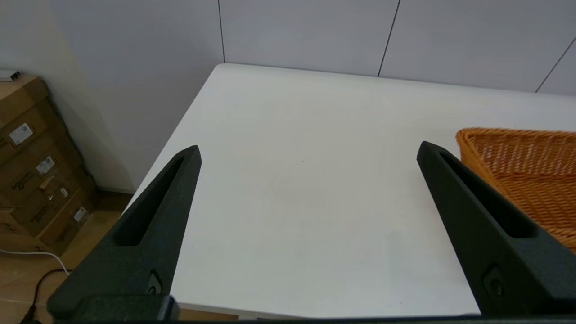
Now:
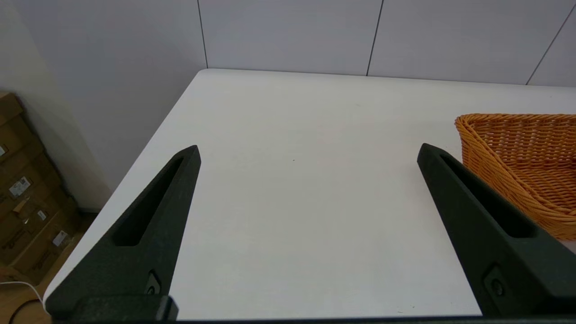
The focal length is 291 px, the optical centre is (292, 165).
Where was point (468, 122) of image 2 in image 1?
[468, 136]
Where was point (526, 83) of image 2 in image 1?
[536, 90]
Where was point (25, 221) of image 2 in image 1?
[50, 197]
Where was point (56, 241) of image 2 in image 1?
[76, 217]
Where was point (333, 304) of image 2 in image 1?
[330, 296]
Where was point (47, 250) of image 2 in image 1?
[69, 225]
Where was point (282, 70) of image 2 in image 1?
[296, 67]
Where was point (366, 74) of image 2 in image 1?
[377, 74]
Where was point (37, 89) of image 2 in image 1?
[62, 74]
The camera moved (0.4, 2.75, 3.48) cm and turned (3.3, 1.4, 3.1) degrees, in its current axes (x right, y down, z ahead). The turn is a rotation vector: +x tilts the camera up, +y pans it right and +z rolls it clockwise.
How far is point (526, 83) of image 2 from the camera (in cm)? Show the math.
Match in image 1: (536, 90)
Lens distortion: small
Corrected for the turn = (536, 90) rotated by (-3.3, -1.4, -3.1) degrees = (517, 97)
Shift in y = 97 - 83 = 14 px
Pixels from centre = 97 - 165 = -68 px
Depth = (focal length * move down - pixels from centre * move ahead) / shift = (291 * 2.75 - (-68) * 3.48) / 14 = (800.25 - (-236.64)) / 14 = 1036.89 / 14 = 74.1 cm
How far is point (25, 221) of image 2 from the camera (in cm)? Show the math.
Match in image 1: (50, 197)
Lens distortion: small
Corrected for the turn = (50, 197) rotated by (-3.3, -1.4, -3.1) degrees = (38, 229)
Shift in x = 38 - 25 = 13 px
Pixels from centre = 38 - 292 = -254 px
Depth = (focal length * move right - pixels from centre * move ahead) / shift = (291 * 0.4 - (-254) * 3.48) / 13 = (116.4 - (-883.92)) / 13 = 1000.32 / 13 = 76.9 cm
